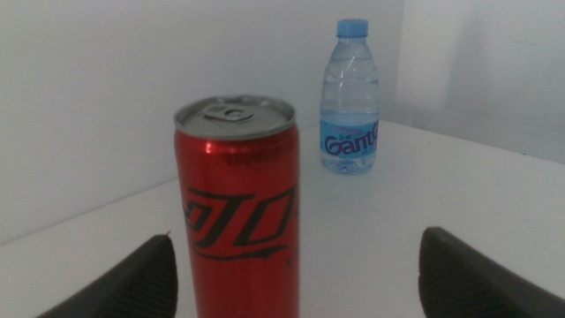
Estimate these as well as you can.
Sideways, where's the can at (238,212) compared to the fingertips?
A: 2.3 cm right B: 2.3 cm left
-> B
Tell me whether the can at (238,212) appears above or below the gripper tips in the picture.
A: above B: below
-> A
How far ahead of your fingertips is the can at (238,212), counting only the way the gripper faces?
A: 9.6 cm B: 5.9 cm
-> B
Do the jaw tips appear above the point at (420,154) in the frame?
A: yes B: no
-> B
